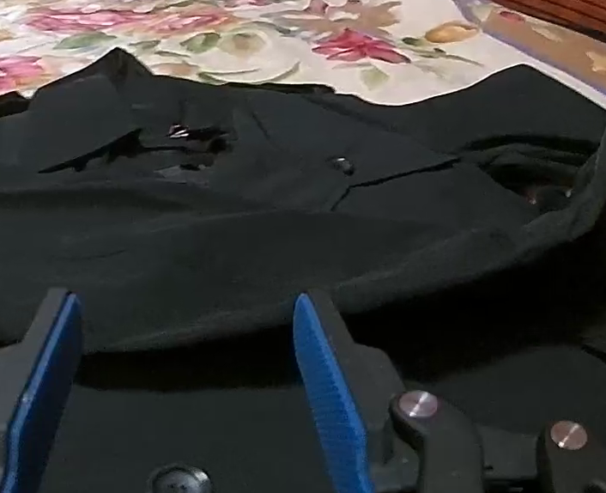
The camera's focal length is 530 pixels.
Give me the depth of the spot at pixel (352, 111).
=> 47.7 cm
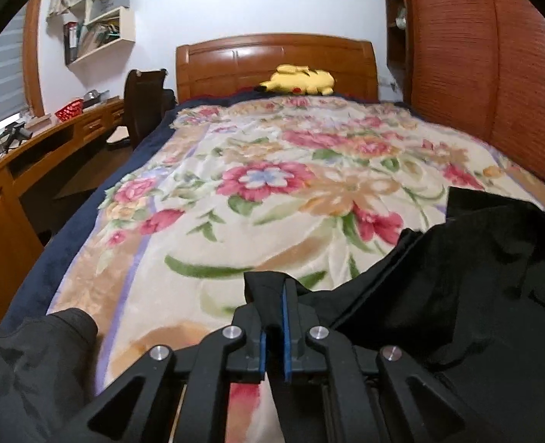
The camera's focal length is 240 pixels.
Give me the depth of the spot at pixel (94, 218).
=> 41.9 cm
